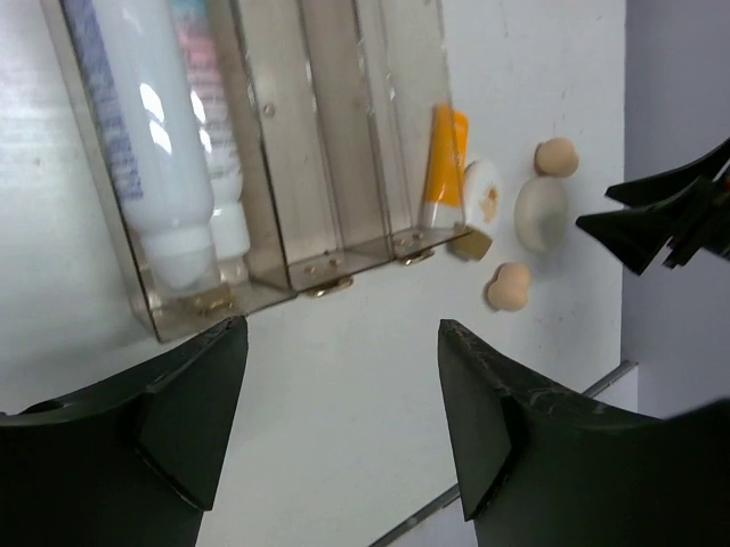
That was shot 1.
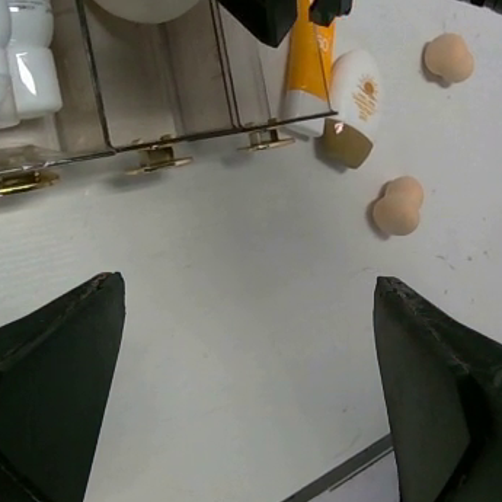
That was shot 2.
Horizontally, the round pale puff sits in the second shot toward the right.
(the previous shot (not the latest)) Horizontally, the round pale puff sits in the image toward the right.
